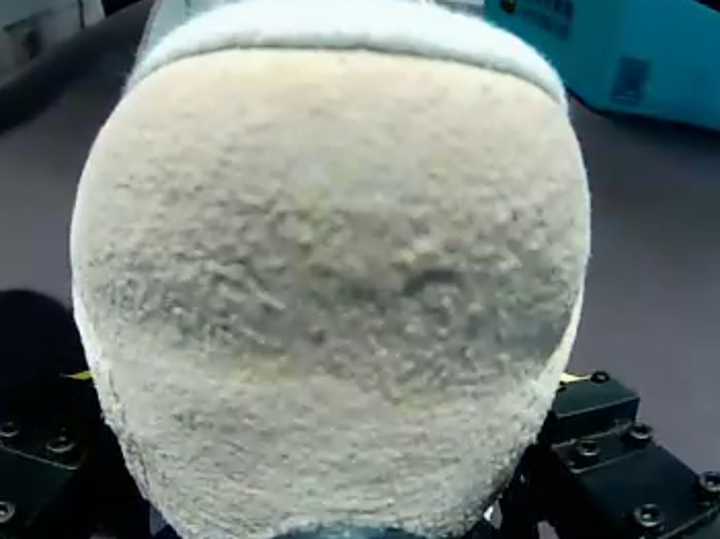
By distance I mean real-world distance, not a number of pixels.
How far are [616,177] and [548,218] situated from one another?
27.6cm

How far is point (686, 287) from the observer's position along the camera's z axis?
0.187 meters

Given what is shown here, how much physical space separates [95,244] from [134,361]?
1.6cm

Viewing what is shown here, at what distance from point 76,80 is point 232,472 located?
1.389 ft

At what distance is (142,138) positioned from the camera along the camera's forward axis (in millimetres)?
42

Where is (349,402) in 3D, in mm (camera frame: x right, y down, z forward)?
(-1, 16, 51)

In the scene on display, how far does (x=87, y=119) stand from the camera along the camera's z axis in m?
0.263

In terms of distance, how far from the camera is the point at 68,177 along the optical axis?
21.0 cm

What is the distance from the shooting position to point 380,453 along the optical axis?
0.053 metres

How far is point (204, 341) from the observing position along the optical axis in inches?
1.91

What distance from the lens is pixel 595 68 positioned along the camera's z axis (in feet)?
1.125

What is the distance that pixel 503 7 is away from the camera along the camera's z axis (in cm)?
51.4

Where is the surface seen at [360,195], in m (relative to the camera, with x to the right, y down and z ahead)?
(0.000, -0.007, 0.043)

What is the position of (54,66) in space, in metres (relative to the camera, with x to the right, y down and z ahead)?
(-0.345, -0.216, 0.356)

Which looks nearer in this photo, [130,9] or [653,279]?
[653,279]

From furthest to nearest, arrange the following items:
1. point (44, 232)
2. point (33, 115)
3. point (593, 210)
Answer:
1. point (33, 115)
2. point (593, 210)
3. point (44, 232)

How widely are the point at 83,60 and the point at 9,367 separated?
0.413m

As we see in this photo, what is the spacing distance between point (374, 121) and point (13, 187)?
0.262 meters

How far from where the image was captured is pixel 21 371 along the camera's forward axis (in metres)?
0.121

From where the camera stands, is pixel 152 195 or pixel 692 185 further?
pixel 692 185

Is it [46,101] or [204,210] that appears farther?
[46,101]

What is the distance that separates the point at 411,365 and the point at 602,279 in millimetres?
179

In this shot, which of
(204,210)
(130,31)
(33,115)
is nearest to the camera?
(204,210)
